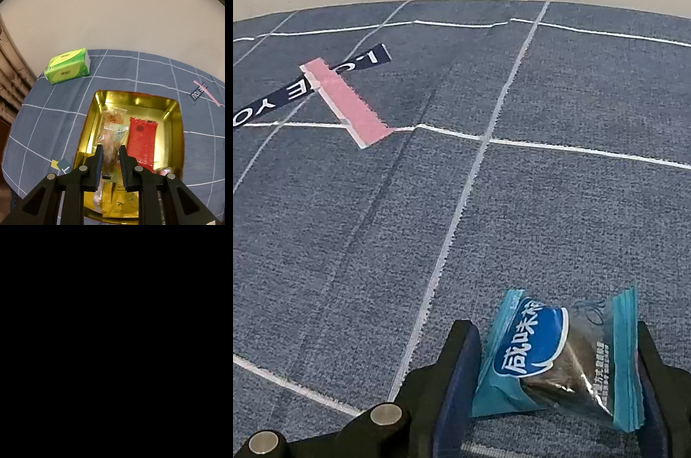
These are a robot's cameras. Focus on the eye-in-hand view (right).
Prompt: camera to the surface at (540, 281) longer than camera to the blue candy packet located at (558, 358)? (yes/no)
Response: yes

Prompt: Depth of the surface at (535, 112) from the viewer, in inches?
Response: 7.7 inches

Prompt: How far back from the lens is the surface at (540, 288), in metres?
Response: 0.137 metres

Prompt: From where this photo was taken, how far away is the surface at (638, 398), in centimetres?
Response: 8.4 centimetres

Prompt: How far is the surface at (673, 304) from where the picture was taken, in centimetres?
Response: 12.4 centimetres

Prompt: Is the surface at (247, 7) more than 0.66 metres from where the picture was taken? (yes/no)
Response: no

